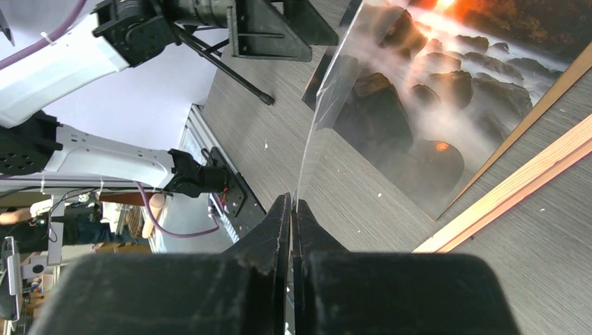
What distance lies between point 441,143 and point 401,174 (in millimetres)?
60

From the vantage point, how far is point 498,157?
302mm

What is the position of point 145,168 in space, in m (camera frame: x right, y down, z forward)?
(-0.280, 0.000, 0.553)

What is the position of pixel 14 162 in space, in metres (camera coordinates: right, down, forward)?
(-0.389, -0.008, 0.410)

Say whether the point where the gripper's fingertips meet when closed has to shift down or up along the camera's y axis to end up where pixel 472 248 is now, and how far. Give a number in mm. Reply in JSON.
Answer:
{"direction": "down", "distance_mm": 68}

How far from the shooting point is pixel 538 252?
276 mm

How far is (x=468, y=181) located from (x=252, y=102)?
1.522 feet

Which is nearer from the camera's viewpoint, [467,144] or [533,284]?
[533,284]

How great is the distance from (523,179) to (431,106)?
0.127 metres

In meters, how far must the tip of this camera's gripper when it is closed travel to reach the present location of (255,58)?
0.225

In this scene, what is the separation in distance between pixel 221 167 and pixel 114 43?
383mm

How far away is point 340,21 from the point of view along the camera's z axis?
475 millimetres

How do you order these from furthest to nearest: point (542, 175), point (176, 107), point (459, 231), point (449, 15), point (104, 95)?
point (176, 107) → point (104, 95) → point (449, 15) → point (459, 231) → point (542, 175)

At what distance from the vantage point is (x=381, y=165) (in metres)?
0.401

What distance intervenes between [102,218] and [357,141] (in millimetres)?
1447

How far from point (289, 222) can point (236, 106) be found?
637 millimetres

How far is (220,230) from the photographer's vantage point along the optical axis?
0.726m

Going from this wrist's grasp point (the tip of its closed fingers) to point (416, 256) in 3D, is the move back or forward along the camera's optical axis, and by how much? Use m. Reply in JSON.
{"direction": "back", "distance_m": 0.115}

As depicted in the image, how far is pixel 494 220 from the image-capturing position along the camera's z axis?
11.90 inches

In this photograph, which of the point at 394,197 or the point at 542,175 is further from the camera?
the point at 394,197

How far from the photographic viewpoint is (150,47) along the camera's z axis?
1.231ft

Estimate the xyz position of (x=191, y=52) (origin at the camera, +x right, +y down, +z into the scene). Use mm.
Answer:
(-286, -313, 810)

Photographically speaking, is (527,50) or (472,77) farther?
(472,77)

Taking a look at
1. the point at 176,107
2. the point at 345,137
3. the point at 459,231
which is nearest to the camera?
the point at 459,231

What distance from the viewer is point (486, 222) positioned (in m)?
0.302

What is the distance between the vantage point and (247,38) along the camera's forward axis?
321 mm

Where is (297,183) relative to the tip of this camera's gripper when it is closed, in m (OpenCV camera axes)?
(0.003, 0.010, 0.380)
